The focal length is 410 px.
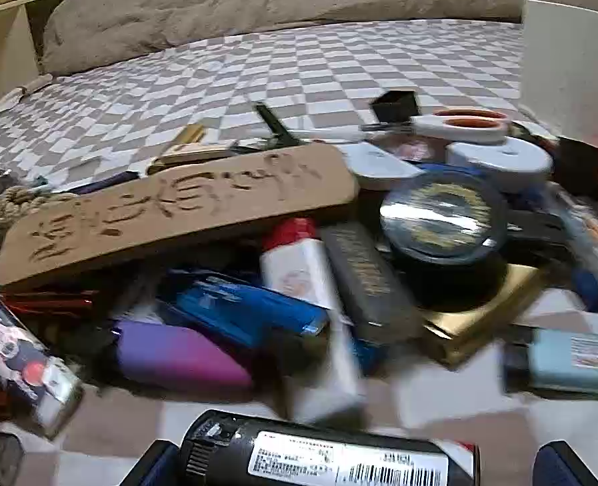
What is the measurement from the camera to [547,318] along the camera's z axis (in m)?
0.131

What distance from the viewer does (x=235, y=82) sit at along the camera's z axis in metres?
0.504

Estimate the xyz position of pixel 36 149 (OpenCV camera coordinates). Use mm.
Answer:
(-347, -141, 457)

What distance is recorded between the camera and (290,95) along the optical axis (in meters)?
0.409

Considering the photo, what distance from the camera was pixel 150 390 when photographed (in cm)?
13.1

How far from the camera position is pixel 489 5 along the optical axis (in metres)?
0.838

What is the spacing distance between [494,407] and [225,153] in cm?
21.6

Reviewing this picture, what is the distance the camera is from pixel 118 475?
10.5 cm

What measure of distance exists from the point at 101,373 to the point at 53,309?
39mm

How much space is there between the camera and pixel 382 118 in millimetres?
264

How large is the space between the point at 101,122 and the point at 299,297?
0.477 meters

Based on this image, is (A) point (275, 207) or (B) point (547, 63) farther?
(B) point (547, 63)

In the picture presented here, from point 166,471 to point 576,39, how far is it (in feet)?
1.134

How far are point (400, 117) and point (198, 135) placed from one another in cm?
17.1

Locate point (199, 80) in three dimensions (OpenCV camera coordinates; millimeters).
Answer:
(-148, -239, 555)

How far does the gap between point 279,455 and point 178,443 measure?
1.50 inches

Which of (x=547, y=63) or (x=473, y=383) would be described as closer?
(x=473, y=383)

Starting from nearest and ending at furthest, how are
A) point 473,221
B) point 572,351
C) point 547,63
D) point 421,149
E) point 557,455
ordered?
point 557,455 → point 572,351 → point 473,221 → point 421,149 → point 547,63

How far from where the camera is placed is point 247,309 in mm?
126

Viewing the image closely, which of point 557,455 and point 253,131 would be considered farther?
point 253,131

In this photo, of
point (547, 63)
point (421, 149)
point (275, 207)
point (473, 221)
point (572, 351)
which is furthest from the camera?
point (547, 63)

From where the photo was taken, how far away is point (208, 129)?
36.2 cm

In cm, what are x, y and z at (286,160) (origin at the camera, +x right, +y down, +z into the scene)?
(-0.6, -3.7, 18.1)
